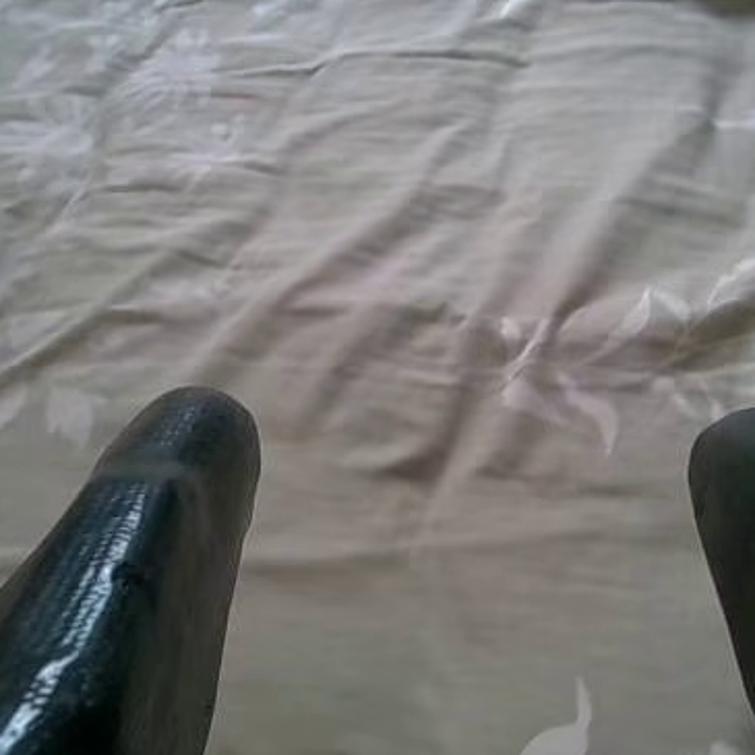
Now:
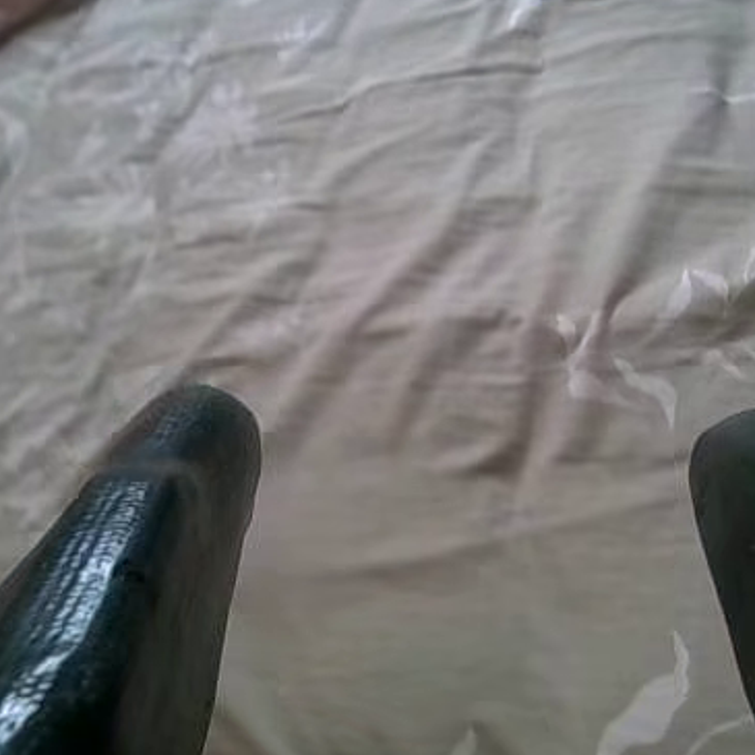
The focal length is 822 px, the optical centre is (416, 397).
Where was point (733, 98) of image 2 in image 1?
[721, 122]
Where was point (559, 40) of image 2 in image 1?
[550, 37]
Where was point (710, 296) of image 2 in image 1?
[669, 321]
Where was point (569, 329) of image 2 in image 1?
[514, 334]
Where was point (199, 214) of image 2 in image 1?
[138, 157]
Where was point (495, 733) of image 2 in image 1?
out of view
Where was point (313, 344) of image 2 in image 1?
[235, 312]
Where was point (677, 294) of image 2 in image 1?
[634, 314]
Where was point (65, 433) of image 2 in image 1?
out of view
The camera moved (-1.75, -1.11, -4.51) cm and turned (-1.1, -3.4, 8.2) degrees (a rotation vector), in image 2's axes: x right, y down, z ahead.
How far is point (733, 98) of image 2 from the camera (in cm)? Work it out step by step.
In image 1: (721, 122)
Lens distortion: small
Corrected for the turn = (721, 122) rotated by (1.1, 3.4, -8.2) degrees = (735, 52)
Shift in y = 52 − 98 = -46 px
Pixels from centre = 52 − 397 = -345 px
Depth = (focal length × move down − pixels from centre × move ahead) ÷ shift = (822 × (-1.11) − (-345) × (-4.51)) ÷ (-46) = (-912.42 − 1555.95) ÷ (-46) = -2468.37 ÷ (-46) = 53.7 cm
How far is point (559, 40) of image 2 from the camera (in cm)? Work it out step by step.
In image 1: (550, 37)
Lens distortion: small
Corrected for the turn = (550, 37) rotated by (1.1, 3.4, -8.2) degrees = (547, -5)
Shift in y = -5 − 40 = -45 px
Pixels from centre = -5 − 397 = -402 px
Depth = (focal length × move down − pixels from centre × move ahead) ÷ shift = (822 × (-1.11) − (-402) × (-4.51)) ÷ (-45) = (-912.42 − 1813.02) ÷ (-45) = -2725.44 ÷ (-45) = 60.6 cm
